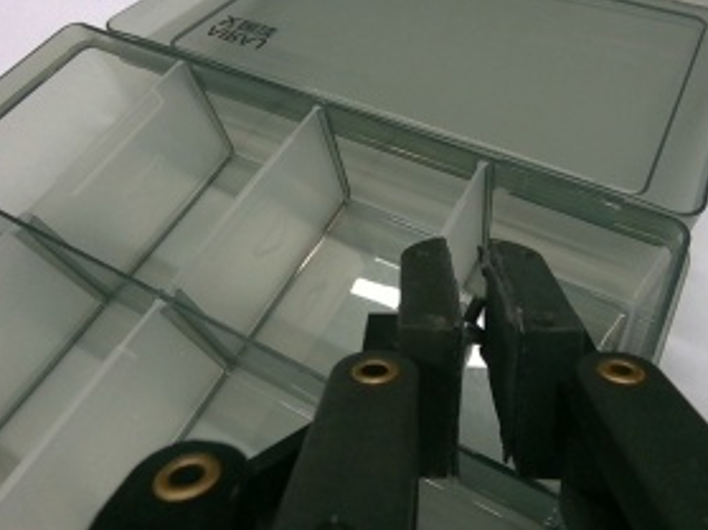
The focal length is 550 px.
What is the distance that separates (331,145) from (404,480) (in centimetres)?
11.9

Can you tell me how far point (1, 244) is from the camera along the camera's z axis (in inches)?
5.64

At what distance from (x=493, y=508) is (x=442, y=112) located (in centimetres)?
12.5

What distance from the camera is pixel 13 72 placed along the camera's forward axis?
0.177m

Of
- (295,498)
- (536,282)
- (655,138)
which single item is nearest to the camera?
(295,498)

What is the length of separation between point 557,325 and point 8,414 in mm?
156

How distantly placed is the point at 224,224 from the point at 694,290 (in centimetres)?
12.8

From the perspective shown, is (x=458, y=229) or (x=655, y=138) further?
(x=655, y=138)

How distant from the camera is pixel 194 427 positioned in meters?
0.152

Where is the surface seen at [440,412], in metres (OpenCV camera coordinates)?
(0.012, 0.021, 0.077)

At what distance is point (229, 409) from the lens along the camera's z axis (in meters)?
0.153

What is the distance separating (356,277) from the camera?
0.549 feet

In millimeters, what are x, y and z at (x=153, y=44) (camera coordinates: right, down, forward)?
(-61, -69, 178)

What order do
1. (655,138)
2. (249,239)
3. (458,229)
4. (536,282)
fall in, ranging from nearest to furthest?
(536,282) → (458,229) → (249,239) → (655,138)

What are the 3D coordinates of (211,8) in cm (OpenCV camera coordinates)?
(-5.5, -10.1, 22.2)

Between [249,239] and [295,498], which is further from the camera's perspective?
[249,239]

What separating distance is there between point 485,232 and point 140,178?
0.340 ft

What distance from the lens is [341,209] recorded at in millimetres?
181

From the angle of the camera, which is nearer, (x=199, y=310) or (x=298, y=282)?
(x=199, y=310)

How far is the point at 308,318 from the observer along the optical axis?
163 mm

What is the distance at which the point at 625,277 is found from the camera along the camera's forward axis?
0.149 m

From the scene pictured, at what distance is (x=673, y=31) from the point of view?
0.190 meters
